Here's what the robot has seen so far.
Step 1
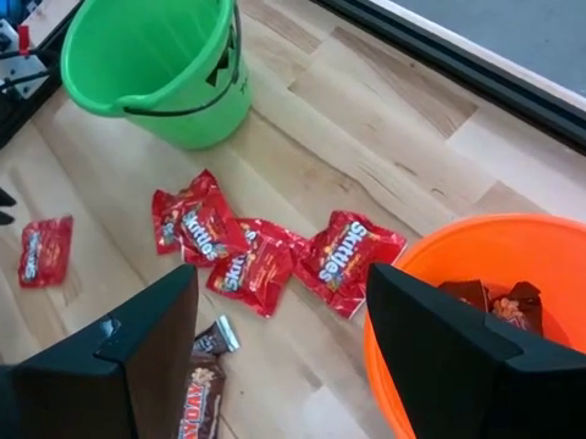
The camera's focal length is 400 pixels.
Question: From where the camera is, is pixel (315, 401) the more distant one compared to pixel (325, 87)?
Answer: Nope.

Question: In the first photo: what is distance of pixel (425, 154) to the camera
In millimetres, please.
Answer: 361 millimeters.

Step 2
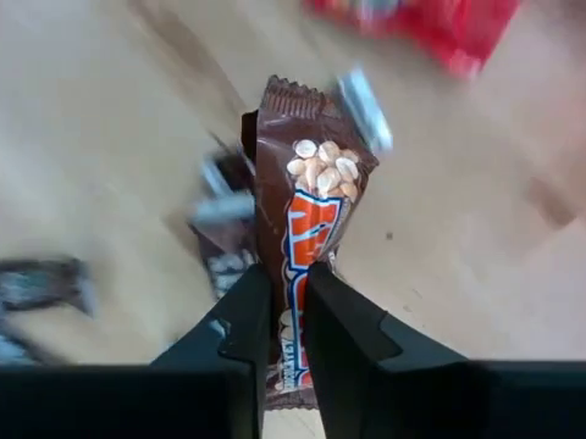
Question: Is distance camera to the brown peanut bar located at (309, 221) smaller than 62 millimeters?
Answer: Nope.

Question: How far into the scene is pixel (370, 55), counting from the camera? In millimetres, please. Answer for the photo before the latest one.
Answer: 406 millimeters.

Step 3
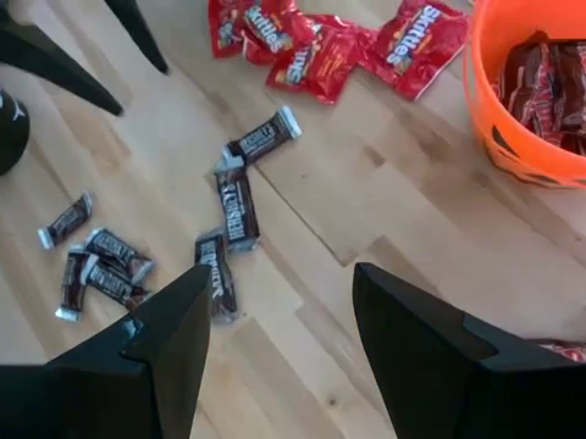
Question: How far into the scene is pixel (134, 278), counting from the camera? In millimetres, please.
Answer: 365 millimeters.

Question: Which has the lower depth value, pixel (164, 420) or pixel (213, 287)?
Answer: Pixel (164, 420).

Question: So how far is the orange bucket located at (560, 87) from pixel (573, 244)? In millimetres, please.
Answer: 111 millimeters.

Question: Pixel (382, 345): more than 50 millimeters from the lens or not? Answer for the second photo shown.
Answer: Yep.

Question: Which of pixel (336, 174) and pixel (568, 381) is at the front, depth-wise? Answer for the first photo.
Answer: Pixel (568, 381).

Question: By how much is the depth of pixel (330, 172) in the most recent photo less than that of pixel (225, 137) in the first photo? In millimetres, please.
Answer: 55 millimeters.

